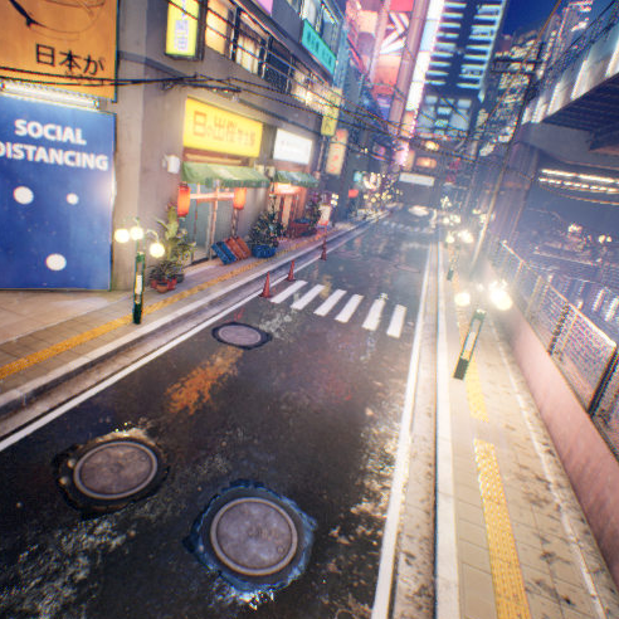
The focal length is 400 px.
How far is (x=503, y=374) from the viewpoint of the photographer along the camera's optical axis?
10.3 m

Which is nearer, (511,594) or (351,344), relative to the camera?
(511,594)

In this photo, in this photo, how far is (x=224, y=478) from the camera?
5.61 meters

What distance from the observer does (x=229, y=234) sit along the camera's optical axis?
16788mm

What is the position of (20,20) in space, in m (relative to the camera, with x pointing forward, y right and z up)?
(7.46, -5.86, 5.86)

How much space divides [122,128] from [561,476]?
11.2 metres

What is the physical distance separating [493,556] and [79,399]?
6.33 metres

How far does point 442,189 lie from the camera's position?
7648cm

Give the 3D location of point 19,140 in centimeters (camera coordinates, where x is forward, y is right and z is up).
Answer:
(819, -637, 372)

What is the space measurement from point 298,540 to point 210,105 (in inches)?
472

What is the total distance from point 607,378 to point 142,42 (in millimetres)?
11130

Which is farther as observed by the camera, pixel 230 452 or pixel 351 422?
pixel 351 422

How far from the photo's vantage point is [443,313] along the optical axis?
46.3 feet

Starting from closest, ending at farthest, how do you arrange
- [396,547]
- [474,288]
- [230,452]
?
1. [396,547]
2. [230,452]
3. [474,288]

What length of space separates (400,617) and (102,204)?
384 inches

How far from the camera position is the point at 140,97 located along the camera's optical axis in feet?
30.0

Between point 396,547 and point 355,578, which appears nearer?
point 355,578

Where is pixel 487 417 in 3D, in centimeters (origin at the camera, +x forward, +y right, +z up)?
(820, 341, -206)

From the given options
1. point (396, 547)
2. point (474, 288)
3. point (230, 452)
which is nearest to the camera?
point (396, 547)

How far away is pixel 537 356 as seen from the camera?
955cm

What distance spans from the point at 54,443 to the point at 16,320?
158 inches

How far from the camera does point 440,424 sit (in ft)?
25.0

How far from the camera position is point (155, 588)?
4096 mm
